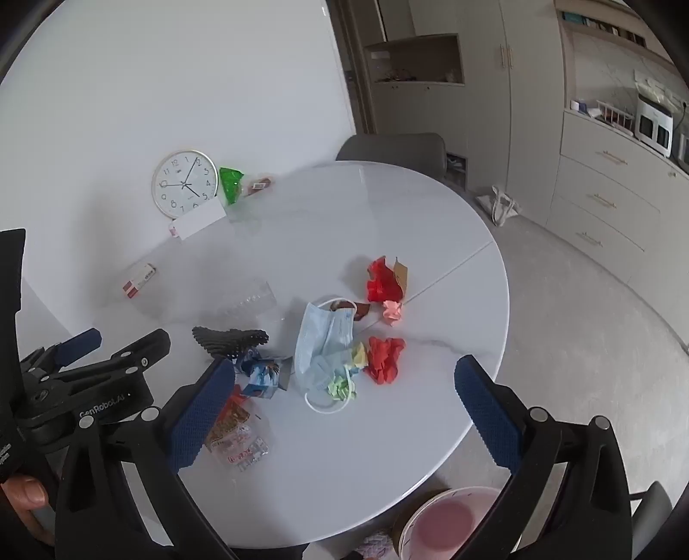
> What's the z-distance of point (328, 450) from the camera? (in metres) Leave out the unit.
0.297
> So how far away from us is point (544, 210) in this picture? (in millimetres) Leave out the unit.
1436
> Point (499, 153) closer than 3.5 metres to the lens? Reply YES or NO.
YES
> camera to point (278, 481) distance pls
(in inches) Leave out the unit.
10.7
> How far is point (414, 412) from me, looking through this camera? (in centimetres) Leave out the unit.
31.2
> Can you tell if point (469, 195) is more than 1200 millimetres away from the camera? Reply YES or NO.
YES
